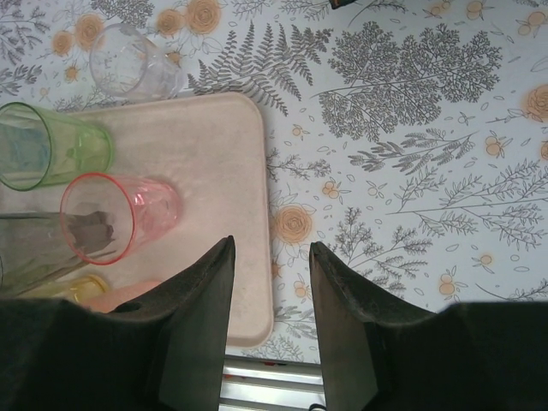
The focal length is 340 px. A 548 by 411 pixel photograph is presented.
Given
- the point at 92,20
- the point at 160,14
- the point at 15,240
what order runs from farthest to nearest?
the point at 92,20
the point at 160,14
the point at 15,240

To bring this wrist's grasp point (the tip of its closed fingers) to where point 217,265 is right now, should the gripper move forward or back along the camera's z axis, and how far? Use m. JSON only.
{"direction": "back", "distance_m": 0.040}

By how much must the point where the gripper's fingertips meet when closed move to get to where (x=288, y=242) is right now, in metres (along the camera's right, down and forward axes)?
(0.015, 0.021, 0.198)

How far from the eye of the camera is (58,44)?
40.3 cm

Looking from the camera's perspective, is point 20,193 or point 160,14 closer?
point 160,14

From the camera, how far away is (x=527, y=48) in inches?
10.82

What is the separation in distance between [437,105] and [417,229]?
11.2 centimetres

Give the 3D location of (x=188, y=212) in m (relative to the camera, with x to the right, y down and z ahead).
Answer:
(-0.096, 0.010, 0.373)

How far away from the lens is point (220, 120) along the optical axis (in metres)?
0.351

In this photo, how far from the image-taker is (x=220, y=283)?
0.108 metres

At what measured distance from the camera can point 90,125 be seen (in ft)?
1.221

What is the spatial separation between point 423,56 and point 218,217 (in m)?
0.250

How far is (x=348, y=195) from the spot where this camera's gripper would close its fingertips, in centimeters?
19.4

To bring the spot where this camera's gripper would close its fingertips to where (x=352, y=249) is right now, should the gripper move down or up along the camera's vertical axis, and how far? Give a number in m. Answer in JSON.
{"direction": "down", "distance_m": 0.025}

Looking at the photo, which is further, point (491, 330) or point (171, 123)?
point (171, 123)

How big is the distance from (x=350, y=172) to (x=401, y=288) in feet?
0.397

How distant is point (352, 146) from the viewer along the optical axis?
321mm

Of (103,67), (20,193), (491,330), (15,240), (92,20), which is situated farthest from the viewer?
(20,193)

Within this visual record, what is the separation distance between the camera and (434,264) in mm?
311

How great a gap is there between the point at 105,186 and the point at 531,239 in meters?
0.390

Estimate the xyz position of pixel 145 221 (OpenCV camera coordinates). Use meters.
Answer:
(-0.121, 0.016, 0.313)

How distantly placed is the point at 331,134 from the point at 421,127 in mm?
81

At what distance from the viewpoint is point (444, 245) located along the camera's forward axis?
307 mm

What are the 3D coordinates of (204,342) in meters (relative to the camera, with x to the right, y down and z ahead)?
(-0.018, 0.035, 0.085)

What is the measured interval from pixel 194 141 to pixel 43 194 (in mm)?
229

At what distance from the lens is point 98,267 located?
41.7 cm

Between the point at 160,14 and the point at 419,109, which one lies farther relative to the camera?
the point at 160,14
